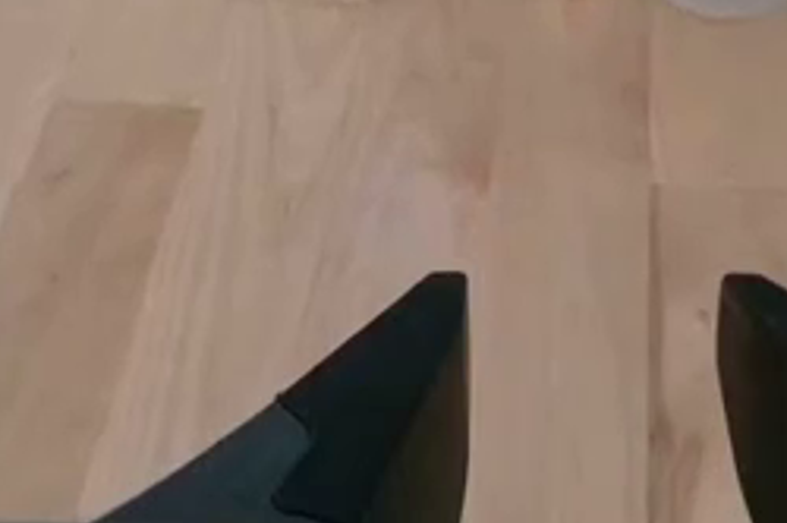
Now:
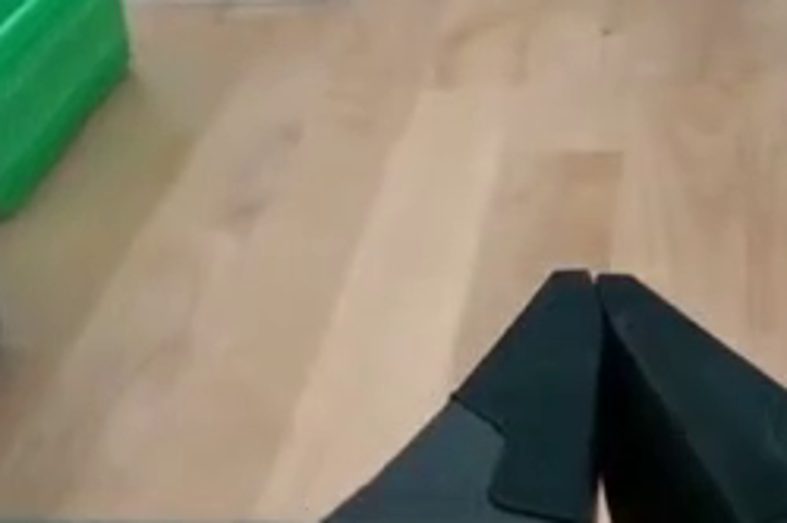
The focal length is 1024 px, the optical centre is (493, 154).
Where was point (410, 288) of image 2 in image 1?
out of view
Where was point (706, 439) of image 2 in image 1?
on the gripper
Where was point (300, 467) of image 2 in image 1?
out of view
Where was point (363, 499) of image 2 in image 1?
on the gripper
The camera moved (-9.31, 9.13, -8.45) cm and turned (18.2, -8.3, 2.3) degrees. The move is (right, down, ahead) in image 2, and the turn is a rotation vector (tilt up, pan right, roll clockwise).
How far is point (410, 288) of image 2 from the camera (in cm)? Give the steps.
Match in image 1: out of view, so can't triangulate
Depth ≈ 35.6 cm
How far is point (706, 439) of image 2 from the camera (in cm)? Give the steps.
Match in image 1: it moves with the camera, so can't triangulate
Depth ≈ 6.9 cm
